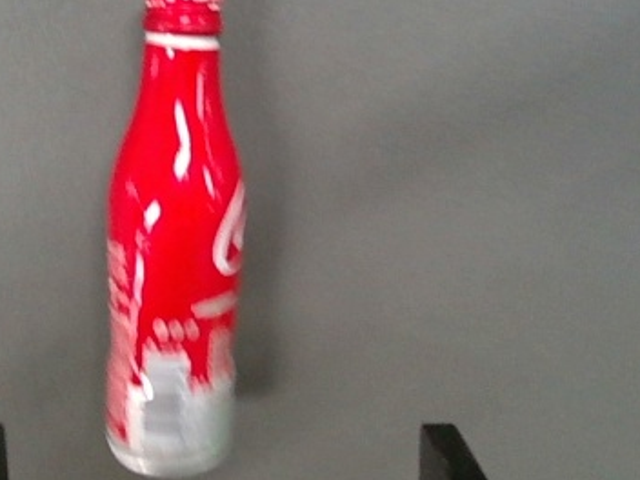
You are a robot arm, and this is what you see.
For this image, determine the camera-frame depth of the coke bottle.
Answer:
9.0 in.
